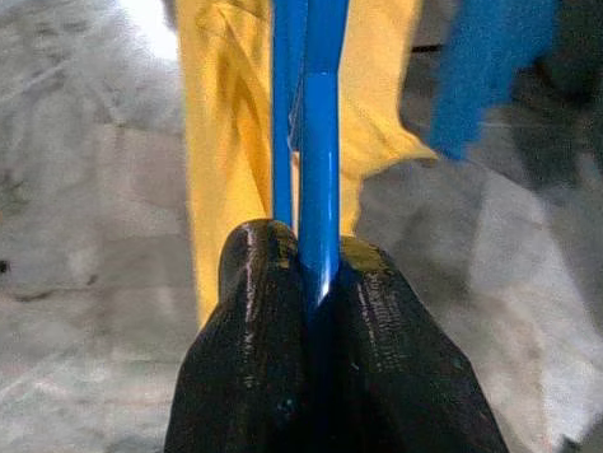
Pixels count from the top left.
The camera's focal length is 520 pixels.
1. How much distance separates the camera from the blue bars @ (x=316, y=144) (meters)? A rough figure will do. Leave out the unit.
0.08
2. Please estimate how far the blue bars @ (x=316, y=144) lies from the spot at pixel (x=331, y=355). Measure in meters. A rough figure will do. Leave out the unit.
0.03
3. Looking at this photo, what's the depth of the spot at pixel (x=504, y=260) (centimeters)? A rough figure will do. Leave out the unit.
98
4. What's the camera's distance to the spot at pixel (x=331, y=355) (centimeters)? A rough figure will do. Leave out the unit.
8
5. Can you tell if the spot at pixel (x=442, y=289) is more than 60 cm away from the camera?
Yes.
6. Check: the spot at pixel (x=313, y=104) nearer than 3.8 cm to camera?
No.
